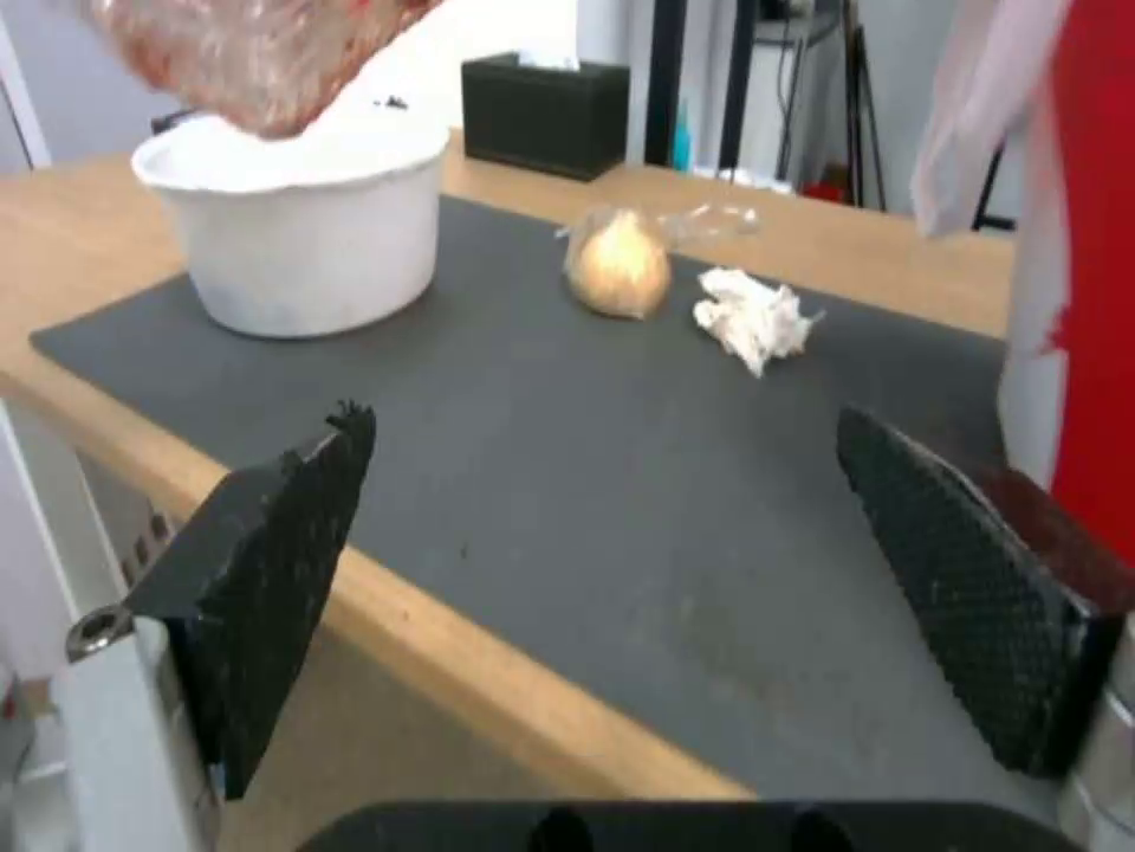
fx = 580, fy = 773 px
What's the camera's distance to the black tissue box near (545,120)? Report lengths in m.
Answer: The camera is 0.739 m from the black tissue box near (545,120).
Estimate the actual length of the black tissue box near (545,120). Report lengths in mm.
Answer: Probably 222 mm.
